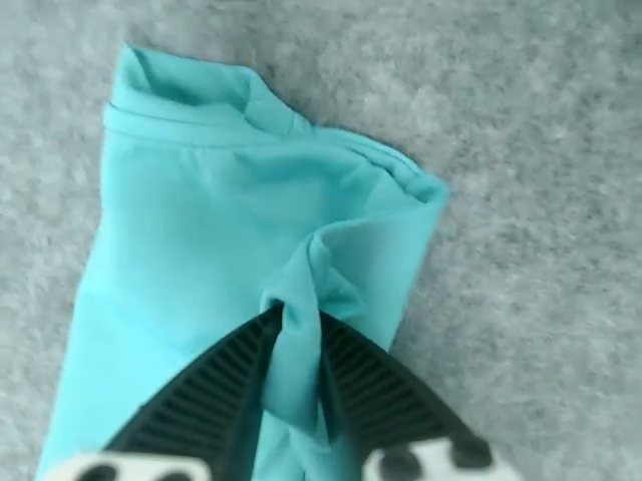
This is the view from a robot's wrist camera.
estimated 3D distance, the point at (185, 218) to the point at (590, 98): 0.14 metres
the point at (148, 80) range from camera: 0.16 metres
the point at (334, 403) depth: 0.10 metres
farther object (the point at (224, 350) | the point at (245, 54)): the point at (245, 54)
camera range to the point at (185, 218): 0.16 metres
